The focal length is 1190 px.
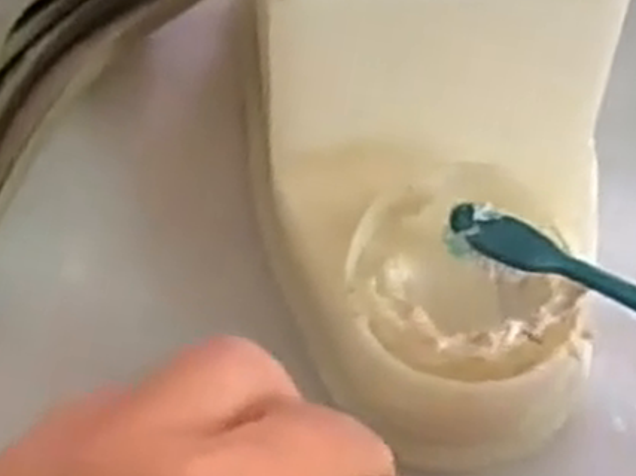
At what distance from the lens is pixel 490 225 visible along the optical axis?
323 millimetres

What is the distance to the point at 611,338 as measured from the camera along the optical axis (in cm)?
36.4

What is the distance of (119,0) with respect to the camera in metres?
0.393

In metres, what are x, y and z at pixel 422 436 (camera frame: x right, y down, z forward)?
(0.029, 0.055, 0.334)

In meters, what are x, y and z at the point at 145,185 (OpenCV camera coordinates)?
(-0.057, -0.018, 0.405)

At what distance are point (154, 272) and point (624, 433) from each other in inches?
6.14

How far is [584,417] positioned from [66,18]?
20.4 centimetres

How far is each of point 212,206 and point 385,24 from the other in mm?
123

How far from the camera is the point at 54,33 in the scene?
0.383 metres

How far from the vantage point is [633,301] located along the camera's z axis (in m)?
0.323

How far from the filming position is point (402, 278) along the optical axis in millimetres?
345

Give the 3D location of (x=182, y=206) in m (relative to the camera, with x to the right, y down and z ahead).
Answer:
(-0.045, -0.011, 0.403)

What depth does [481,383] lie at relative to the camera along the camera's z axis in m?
0.320

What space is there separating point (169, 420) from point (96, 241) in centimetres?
16.7

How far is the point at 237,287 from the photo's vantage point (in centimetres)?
39.4

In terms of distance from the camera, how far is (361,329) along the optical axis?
0.321 meters
